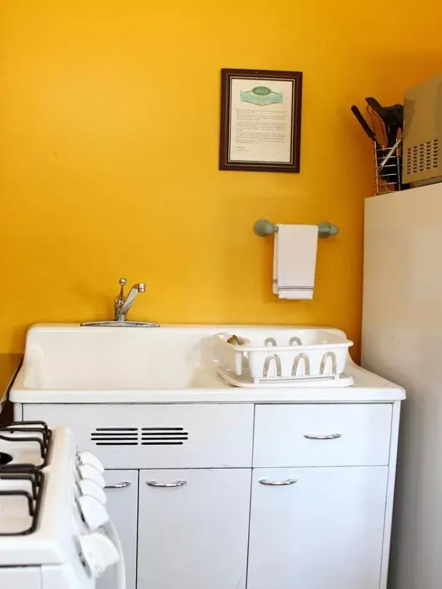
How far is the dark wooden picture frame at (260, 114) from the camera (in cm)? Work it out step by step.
Opposite edges: (260, 69), (260, 171)
Actual size ≈ 36.6 cm
Size in the image = 171 − 69 = 102 px
Focal length ≈ 670 px
Distance from the camera = focal length × actual size / size in the image = 670 × 36.6 / 102 = 240.4 cm
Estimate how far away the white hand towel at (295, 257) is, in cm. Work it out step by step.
Opposite edges: (296, 224), (293, 299)
Actual size ≈ 26.5 cm
Size in the image = √((296 − 293)² + (299 − 224)²) = 75 px
Distance from the camera = focal length × actual size / size in the image = 670 × 26.5 / 75 = 236.7 cm
